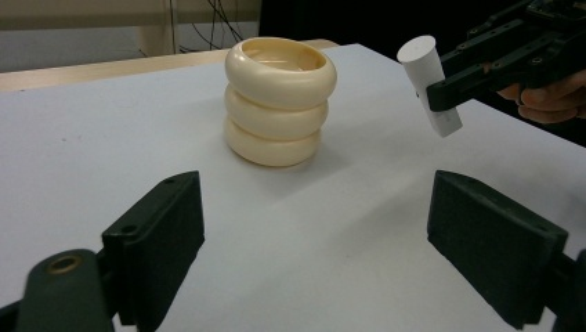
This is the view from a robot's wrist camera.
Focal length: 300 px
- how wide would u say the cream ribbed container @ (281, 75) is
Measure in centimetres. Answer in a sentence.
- A gripper closing on the cream ribbed container @ (281, 75) needs an opening of about 9.7 centimeters.
